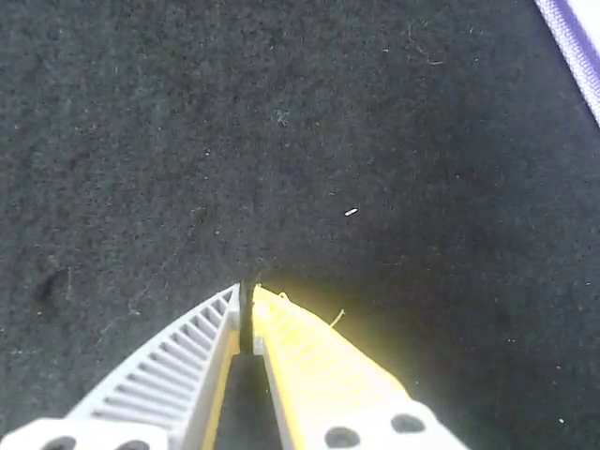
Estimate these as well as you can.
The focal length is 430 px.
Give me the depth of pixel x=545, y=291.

15.0 cm

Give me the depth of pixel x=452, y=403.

14.3 cm

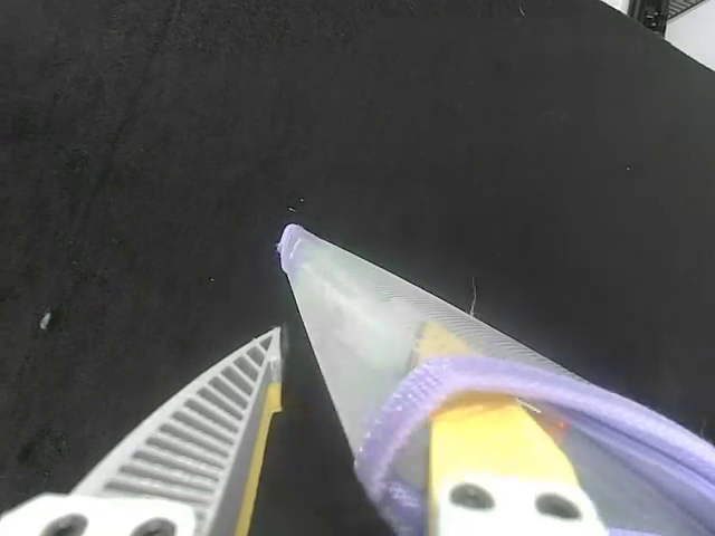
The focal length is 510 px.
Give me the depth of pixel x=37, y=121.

26.7 cm

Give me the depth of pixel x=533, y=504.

7.5 cm

